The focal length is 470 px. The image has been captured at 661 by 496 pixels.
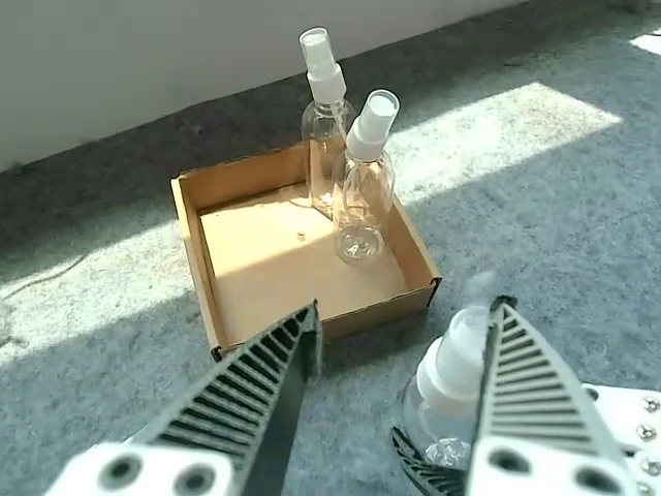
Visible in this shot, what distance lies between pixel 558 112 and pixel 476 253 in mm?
198

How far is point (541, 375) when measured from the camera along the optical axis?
9.3cm

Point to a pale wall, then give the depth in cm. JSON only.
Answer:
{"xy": [156, 62], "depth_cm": 41.6}

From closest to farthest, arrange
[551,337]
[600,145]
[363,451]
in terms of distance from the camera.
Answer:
[363,451]
[551,337]
[600,145]

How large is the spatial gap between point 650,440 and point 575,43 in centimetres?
51.3

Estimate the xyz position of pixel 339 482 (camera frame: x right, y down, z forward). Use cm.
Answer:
(0.6, 13.6, 27.2)

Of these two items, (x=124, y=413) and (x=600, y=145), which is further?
(x=600, y=145)

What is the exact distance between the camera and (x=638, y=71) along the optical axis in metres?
0.491

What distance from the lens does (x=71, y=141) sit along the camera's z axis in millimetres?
430

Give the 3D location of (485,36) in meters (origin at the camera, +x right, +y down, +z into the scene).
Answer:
(0.177, -0.239, 0.532)

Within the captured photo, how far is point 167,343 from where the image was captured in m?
0.322

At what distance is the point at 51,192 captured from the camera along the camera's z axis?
403 mm

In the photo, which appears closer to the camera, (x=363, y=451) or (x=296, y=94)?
(x=363, y=451)

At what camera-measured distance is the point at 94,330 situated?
329mm

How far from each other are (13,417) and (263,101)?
0.337 meters

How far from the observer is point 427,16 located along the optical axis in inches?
20.60

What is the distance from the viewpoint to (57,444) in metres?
0.285

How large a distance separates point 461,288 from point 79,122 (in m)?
0.361
